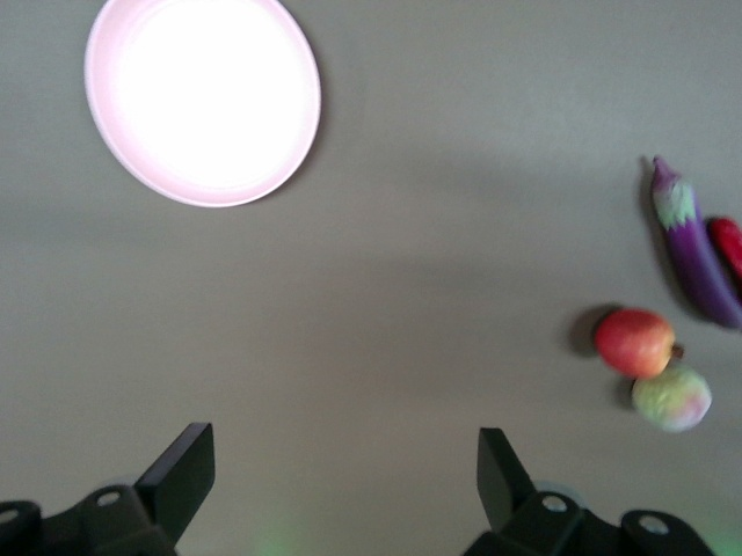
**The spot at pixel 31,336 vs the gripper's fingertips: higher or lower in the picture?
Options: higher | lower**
higher

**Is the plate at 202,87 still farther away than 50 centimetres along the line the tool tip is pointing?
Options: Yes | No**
No

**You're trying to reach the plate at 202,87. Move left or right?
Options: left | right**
left

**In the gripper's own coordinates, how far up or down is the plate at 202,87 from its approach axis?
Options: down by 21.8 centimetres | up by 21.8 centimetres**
up by 21.8 centimetres

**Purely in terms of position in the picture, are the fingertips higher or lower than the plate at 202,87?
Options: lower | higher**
lower

